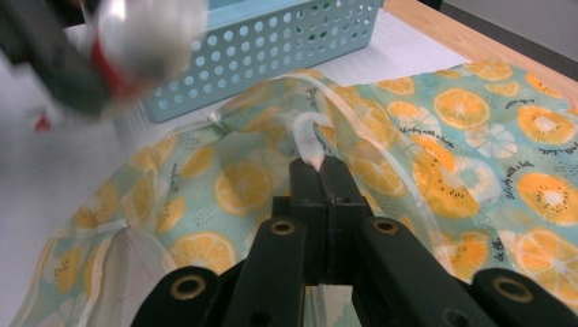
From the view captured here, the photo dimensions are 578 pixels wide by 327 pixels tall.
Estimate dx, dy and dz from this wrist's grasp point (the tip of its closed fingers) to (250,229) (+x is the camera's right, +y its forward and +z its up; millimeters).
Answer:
(-37, 108, -43)

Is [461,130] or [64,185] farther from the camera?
[461,130]

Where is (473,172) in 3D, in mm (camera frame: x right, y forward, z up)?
(154, 245, -8)

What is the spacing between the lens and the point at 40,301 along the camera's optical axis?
0.191m

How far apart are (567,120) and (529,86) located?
0.161 feet

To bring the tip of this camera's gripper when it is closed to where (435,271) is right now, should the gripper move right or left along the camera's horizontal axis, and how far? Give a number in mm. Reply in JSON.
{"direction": "right", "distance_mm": 20}

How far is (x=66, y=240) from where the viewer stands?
208 millimetres

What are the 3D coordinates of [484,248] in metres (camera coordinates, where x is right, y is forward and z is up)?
(0.125, 0.187, -0.054)

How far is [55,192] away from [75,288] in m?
0.097

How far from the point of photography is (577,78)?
4.178ft

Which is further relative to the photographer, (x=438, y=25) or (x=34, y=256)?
(x=438, y=25)

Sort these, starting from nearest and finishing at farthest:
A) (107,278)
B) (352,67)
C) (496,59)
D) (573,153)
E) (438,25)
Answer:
(107,278), (573,153), (352,67), (496,59), (438,25)

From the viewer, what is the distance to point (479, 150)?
10.26 inches

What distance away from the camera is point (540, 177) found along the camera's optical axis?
0.240 meters

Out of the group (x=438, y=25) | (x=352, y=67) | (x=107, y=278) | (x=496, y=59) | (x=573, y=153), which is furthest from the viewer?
(x=438, y=25)

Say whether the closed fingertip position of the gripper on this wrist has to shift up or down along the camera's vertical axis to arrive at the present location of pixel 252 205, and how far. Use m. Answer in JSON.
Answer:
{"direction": "down", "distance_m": 0.026}

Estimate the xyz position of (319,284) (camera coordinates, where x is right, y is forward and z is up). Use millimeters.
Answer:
(9, 81, -33)

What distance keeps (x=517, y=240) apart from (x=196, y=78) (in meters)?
0.290

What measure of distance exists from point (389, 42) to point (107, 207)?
0.352 meters

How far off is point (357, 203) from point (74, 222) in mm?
224

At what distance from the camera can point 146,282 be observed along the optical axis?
0.200m

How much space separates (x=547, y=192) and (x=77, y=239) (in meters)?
0.357

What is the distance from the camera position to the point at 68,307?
0.191 metres

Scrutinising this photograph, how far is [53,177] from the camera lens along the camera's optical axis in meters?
0.257

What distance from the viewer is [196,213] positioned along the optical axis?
0.753 feet

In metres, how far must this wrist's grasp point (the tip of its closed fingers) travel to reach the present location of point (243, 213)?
0.129

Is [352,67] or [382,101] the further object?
[352,67]
